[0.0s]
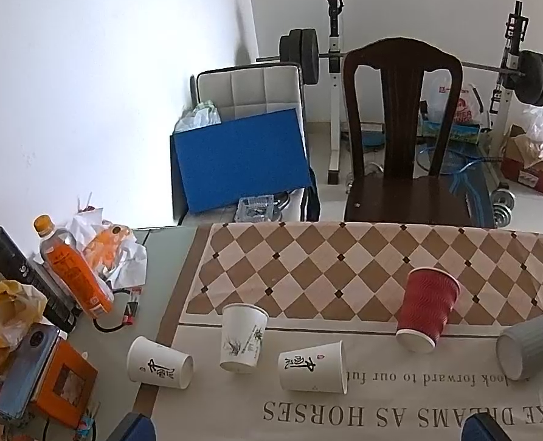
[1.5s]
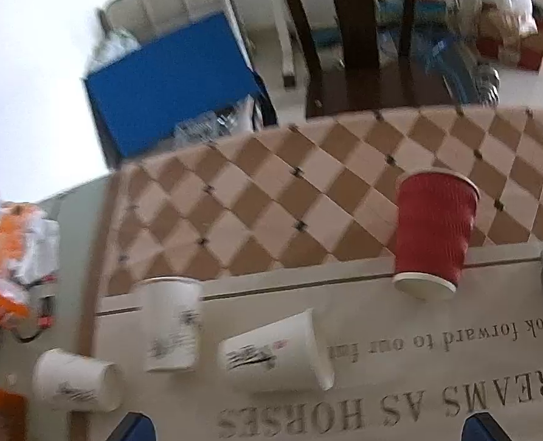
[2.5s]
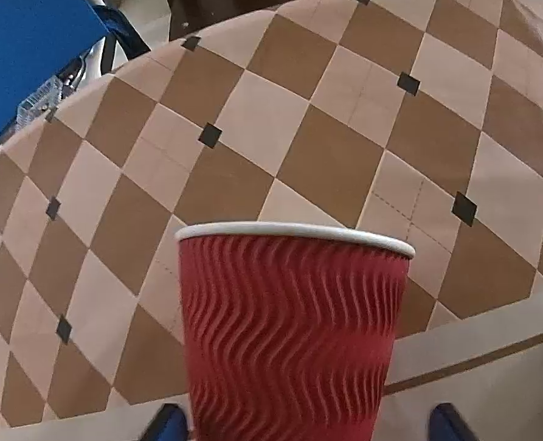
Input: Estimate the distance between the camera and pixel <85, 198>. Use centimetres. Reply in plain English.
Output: Judging by eye, pixel <85, 198> is 22.5 cm from the camera.
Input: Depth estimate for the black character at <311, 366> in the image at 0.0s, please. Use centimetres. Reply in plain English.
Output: The distance from the camera to the black character at <311, 366> in the image at 0.0s is 46.2 cm.
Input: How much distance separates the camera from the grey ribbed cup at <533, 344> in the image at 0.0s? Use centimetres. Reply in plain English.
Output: The range from the camera to the grey ribbed cup at <533, 344> in the image at 0.0s is 40.8 cm.
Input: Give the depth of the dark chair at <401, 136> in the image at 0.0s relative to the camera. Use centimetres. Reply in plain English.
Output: From the lens, the dark chair at <401, 136> in the image at 0.0s is about 129.2 cm away.
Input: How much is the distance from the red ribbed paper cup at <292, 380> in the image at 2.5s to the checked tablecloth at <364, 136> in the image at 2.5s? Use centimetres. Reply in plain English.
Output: The distance from the red ribbed paper cup at <292, 380> in the image at 2.5s to the checked tablecloth at <364, 136> in the image at 2.5s is 14.5 cm.
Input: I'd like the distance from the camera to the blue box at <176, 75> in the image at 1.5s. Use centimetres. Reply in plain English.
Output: Judging by eye, the blue box at <176, 75> in the image at 1.5s is 100.6 cm from the camera.
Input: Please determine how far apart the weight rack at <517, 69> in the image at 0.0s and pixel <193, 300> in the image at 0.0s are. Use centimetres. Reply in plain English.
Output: The distance from the weight rack at <517, 69> in the image at 0.0s to pixel <193, 300> in the image at 0.0s is 205.5 cm.
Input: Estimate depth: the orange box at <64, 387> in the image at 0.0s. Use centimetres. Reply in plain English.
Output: The distance from the camera to the orange box at <64, 387> in the image at 0.0s is 47.7 cm.
